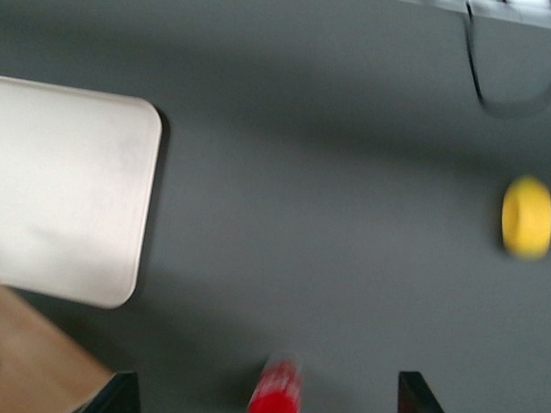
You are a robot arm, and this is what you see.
camera distance difference the surface at (x=343, y=380) vs the red bottle at (x=273, y=407) ... 12.0 centimeters
camera-to-surface at (x=265, y=87) distance ... 56.4 centimeters
the red bottle at (x=273, y=407) distance from the surface at (x=104, y=276) ... 29.4 centimeters
depth order the surface at (x=127, y=380) vs the surface at (x=484, y=269) - farther ... the surface at (x=484, y=269)
